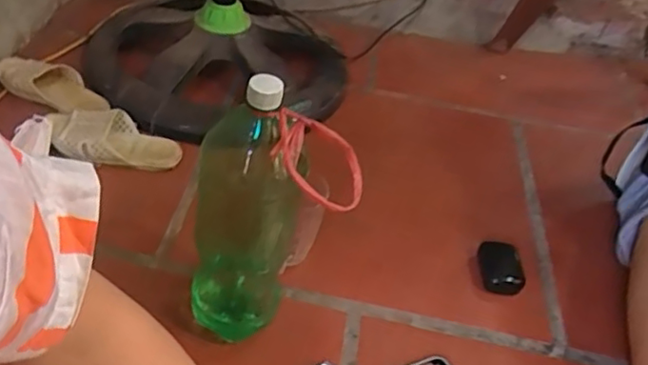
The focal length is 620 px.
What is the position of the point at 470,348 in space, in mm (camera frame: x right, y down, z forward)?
(173, 199, 761)

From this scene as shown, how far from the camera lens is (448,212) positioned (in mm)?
916

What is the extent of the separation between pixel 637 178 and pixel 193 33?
718 mm

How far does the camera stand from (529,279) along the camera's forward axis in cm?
84.4

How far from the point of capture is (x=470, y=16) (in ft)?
4.429

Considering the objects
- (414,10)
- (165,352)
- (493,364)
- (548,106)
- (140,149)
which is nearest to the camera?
(165,352)

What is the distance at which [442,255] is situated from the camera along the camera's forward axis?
0.873 metres

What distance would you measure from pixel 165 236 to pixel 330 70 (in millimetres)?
495

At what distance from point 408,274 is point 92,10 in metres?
0.861

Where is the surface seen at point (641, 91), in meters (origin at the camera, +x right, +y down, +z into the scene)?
(0.602, -0.173, 1.279)

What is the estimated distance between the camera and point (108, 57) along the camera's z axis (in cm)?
103.9

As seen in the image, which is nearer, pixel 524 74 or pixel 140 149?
pixel 140 149

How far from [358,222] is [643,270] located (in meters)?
0.354

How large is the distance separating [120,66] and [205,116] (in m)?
0.180

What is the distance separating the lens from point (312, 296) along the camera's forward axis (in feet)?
2.587

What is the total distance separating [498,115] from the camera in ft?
3.801

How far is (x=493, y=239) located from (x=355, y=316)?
9.19 inches

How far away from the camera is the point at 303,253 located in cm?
78.9

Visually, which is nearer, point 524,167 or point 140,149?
point 140,149

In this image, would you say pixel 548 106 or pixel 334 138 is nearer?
pixel 334 138

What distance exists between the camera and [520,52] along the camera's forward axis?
1.335m

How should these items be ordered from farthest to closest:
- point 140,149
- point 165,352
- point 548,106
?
point 548,106, point 140,149, point 165,352

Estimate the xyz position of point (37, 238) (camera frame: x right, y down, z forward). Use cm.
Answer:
(-12.3, 2.4, 25.3)
